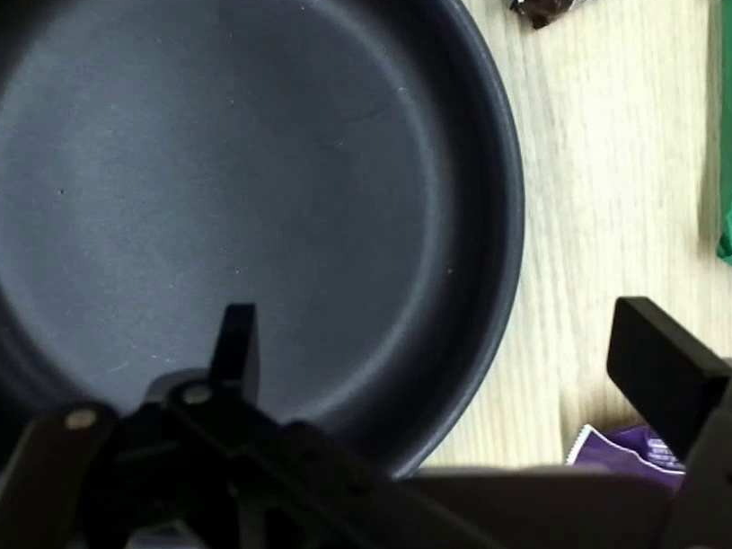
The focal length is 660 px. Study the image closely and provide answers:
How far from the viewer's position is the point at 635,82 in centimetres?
29.2

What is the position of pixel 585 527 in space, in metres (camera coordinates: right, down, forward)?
(0.028, 0.032, 0.087)

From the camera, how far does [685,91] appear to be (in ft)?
0.960

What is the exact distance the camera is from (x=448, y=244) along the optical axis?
0.298m

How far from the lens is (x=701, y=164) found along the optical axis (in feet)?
0.977

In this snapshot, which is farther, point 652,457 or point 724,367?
point 652,457

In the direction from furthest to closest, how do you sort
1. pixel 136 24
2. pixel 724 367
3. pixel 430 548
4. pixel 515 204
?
1. pixel 136 24
2. pixel 515 204
3. pixel 724 367
4. pixel 430 548

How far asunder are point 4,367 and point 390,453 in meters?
0.192

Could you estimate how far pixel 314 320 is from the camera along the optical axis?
0.313 m

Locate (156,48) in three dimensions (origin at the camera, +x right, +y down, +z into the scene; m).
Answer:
(-0.097, -0.104, 0.292)

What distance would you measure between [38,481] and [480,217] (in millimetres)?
210

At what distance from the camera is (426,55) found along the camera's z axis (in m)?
0.271

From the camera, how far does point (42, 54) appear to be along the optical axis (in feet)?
0.960

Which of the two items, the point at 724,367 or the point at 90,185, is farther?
the point at 90,185

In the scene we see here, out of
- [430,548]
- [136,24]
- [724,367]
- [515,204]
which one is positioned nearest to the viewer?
[430,548]

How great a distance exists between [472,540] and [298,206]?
24.1cm

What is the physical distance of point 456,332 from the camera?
28.0 centimetres

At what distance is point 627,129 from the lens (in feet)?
0.971

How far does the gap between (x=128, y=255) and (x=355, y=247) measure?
0.360 feet

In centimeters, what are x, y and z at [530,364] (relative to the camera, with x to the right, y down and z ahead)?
(7.6, 4.2, 31.6)

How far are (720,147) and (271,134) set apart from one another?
0.639 feet

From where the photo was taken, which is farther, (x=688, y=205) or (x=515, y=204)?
(x=688, y=205)

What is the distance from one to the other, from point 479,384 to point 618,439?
3.26 inches
